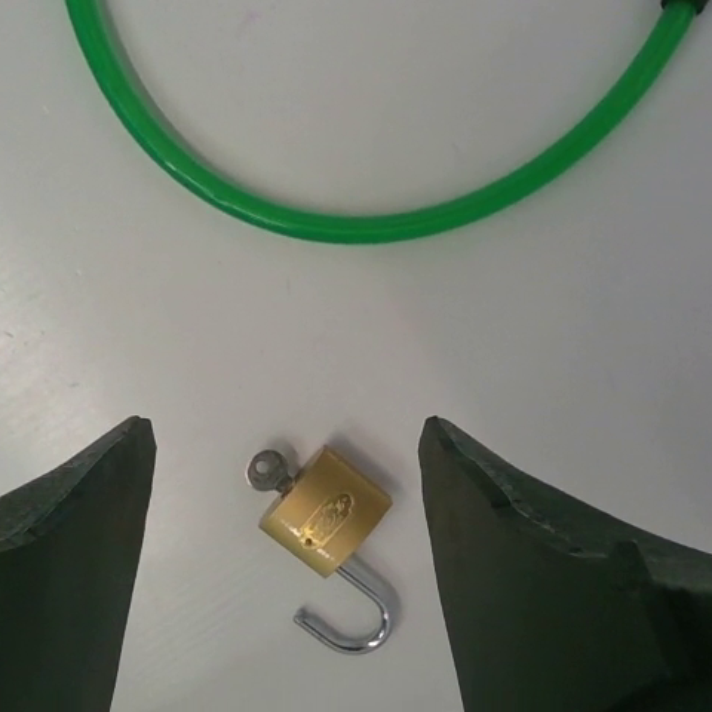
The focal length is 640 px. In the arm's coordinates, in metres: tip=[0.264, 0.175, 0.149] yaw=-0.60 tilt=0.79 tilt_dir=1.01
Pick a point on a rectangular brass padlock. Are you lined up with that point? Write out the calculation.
Rectangular brass padlock: at (322, 518)
Spot straight below the gripper: (302, 360)
Error right in the picture ≈ 0.010 m
Error up in the picture ≈ -0.067 m
Picture right, in the arm's axes = (cos(yaw), sin(yaw)) = (cos(-0.60), sin(-0.60)) = (0.825, -0.565)
Picture up, in the arm's axes = (-sin(yaw), cos(yaw)) = (0.565, 0.825)
Move = error right × picture right + error up × picture up = 0.010 × (0.825, -0.565) + (-0.067) × (0.565, 0.825) = (-0.030, -0.061) m
Target = tip + move = (0.264, 0.175) + (-0.030, -0.061) = (0.234, 0.114) m
Distance to move = √((-0.030)² + (-0.061)²) = 0.068 m
Lined up (within 0.02 m)? 0.068 ≥ 0.02, so no
